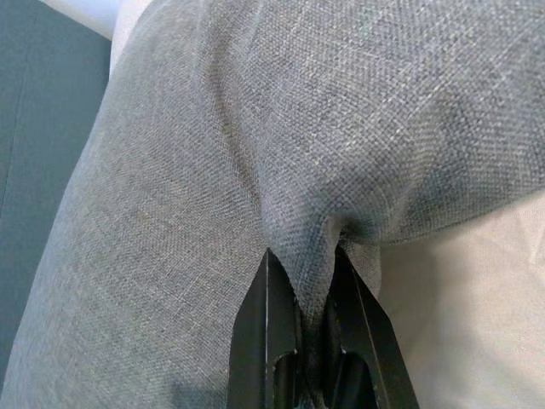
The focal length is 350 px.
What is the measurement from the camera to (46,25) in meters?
0.59

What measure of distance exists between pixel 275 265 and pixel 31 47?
0.66m

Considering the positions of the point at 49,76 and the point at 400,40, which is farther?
the point at 49,76

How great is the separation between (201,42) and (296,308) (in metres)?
0.10

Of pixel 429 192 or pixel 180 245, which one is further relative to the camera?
pixel 180 245

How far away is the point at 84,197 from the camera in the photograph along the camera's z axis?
14.6cm

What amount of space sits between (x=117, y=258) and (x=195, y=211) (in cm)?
3.5

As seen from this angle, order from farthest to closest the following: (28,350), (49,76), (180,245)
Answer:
(49,76), (28,350), (180,245)

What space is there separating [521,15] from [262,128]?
0.187ft

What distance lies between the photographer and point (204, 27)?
4.82 inches

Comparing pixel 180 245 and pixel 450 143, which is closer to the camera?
pixel 450 143

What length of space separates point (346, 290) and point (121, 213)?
0.301ft

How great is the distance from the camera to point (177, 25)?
14.4 cm

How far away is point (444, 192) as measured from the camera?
0.235 ft

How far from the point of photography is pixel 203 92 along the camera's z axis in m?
0.12

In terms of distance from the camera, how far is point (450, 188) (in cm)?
7.1

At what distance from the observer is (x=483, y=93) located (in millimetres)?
64

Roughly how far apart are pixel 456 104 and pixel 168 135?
97mm

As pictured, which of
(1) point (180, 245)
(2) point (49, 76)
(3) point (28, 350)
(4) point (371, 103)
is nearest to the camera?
(4) point (371, 103)

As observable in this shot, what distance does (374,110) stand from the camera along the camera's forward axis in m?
0.07

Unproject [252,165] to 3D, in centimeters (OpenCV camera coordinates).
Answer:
(-0.6, -1.0, 10.2)

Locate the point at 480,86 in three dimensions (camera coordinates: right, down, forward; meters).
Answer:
(0.039, -0.021, 0.064)

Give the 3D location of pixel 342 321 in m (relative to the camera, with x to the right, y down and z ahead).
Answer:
(0.015, 0.025, 0.070)
